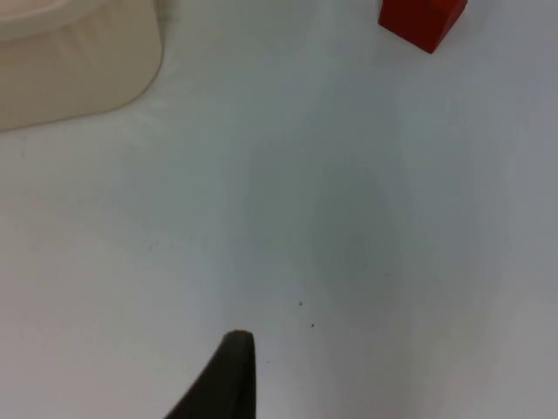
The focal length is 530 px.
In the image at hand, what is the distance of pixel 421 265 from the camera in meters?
0.37

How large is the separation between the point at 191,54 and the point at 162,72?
0.03m

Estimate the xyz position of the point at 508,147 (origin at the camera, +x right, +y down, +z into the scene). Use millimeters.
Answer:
(170, -57, 394)

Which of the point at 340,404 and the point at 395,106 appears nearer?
the point at 340,404

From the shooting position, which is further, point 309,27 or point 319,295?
point 309,27

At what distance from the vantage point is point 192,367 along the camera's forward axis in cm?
35.6

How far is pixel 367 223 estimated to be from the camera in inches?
15.00

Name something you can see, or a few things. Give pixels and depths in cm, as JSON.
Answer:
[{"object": "red block", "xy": [423, 18], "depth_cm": 39.1}, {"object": "box", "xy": [79, 60], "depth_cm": 35.0}]

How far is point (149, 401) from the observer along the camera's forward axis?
35.0 centimetres

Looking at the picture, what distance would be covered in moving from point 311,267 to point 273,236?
0.04 meters

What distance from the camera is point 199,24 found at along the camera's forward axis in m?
0.43

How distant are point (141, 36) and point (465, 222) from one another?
26.4 cm

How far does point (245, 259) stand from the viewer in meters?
0.38

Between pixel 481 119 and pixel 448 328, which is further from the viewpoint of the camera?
pixel 481 119

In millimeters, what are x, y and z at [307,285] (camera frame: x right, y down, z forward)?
(20, 42, 369)

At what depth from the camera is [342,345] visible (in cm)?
35.7

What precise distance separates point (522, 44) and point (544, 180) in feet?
0.37

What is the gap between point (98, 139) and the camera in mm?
406
